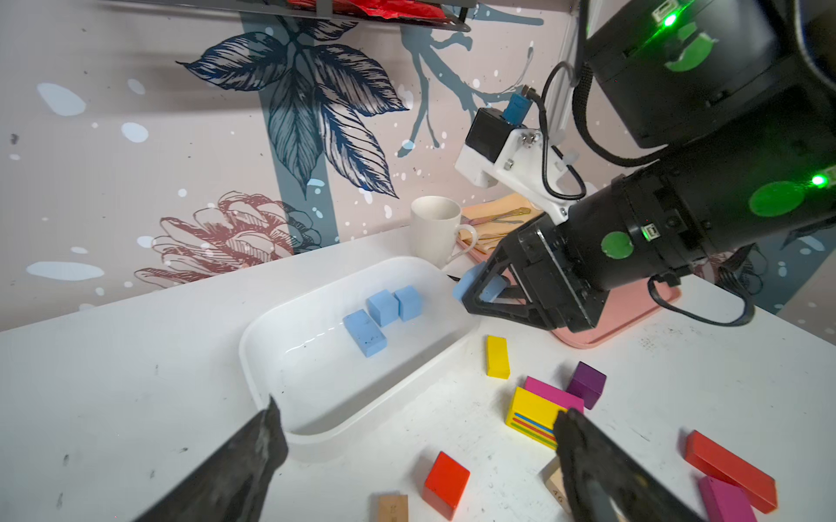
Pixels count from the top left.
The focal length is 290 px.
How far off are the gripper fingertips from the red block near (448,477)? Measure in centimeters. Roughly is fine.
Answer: 19 centimetres
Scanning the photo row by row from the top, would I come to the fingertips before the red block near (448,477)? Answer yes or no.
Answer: yes
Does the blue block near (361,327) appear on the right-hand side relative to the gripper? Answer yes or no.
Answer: no
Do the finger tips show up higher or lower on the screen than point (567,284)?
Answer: lower
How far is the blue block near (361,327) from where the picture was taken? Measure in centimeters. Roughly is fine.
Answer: 38 centimetres
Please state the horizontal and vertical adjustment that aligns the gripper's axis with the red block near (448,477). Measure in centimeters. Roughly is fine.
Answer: 3 centimetres right / 18 centimetres down
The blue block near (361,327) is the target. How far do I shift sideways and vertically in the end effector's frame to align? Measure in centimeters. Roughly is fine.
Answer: 7 centimetres left / 16 centimetres down
